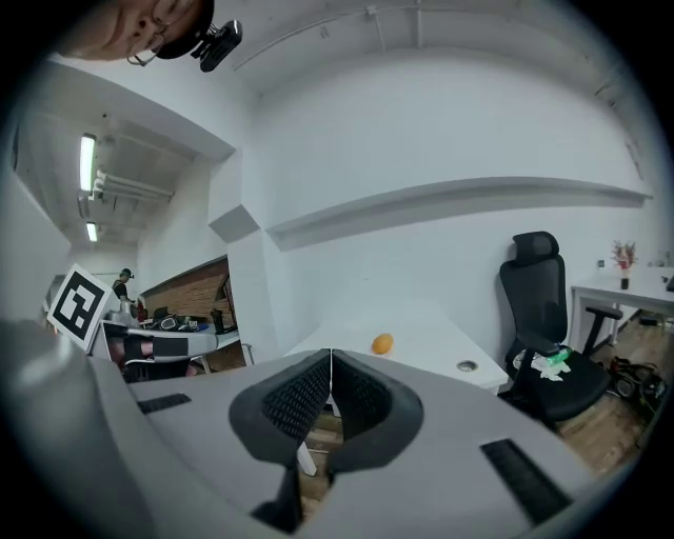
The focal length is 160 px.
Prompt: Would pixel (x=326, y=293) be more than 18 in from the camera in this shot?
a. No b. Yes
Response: b

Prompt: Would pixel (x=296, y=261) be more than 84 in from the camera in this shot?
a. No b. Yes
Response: a

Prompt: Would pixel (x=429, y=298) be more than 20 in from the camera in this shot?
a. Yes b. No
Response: a

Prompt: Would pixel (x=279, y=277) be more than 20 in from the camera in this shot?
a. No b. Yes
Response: b

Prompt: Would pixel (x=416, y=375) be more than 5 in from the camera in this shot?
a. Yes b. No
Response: b

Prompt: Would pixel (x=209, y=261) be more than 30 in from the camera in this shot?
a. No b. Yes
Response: b

